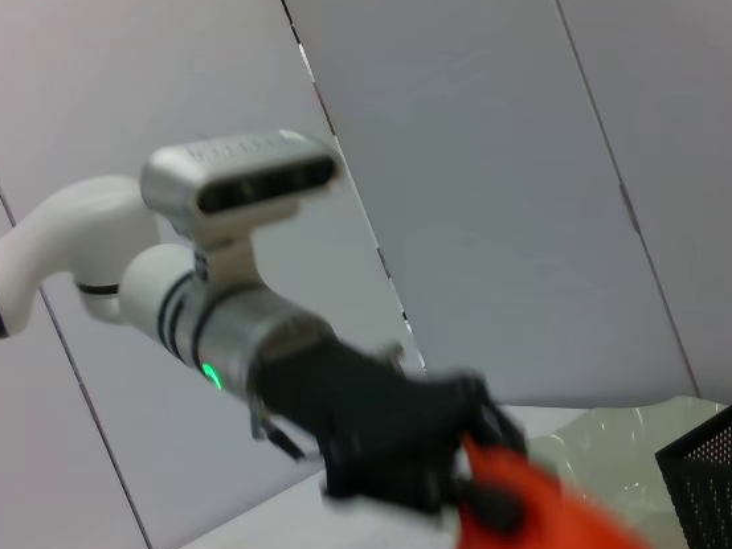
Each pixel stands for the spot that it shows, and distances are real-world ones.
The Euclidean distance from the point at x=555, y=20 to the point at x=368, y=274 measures 45 centimetres.
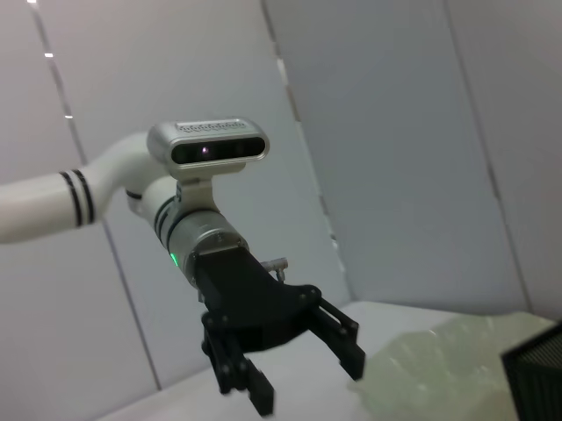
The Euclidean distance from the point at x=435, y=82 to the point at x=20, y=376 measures 75 centimetres.
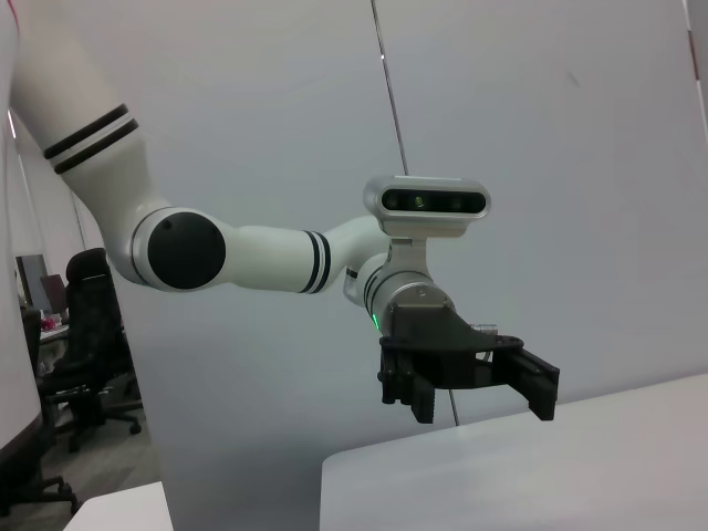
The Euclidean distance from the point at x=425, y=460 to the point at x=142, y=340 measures 39 centimetres.
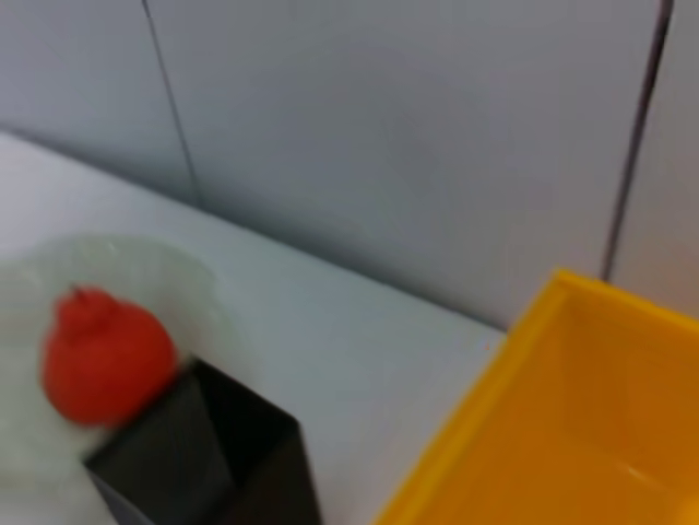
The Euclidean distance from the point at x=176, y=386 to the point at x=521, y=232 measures 25 centimetres.
